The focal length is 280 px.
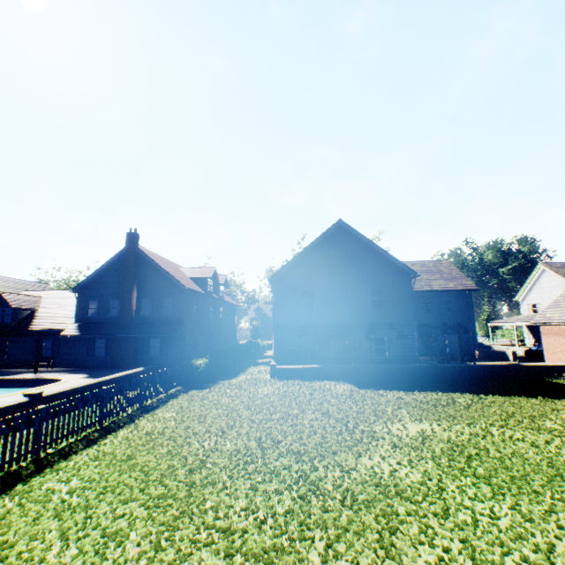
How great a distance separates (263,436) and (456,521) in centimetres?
529

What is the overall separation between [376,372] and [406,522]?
44.4ft

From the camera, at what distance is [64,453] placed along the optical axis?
25.1 feet

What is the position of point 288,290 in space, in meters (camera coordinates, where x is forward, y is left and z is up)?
(21.41, -0.43, -0.57)

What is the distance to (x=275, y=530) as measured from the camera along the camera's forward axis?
185 inches

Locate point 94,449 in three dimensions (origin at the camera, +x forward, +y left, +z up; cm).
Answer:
(796, 528, -471)

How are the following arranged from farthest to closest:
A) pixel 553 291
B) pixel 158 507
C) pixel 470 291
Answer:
pixel 553 291 > pixel 470 291 > pixel 158 507

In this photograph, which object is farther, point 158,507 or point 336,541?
point 158,507

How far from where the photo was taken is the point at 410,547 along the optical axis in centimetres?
429

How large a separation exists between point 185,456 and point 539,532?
718 cm

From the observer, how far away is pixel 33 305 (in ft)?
92.2

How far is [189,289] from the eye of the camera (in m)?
25.2

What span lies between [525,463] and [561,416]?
5624 mm

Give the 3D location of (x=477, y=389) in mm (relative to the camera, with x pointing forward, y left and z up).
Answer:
(14250, -9819, -5411)

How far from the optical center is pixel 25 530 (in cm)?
478

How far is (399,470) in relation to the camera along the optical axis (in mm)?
6574

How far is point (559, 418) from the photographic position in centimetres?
995

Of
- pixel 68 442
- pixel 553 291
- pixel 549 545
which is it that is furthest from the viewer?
pixel 553 291

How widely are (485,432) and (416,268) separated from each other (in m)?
28.4

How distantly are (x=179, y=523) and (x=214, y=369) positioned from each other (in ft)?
51.1

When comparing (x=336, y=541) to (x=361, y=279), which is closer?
(x=336, y=541)

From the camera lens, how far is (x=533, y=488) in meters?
5.62

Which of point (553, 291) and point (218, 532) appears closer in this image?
point (218, 532)
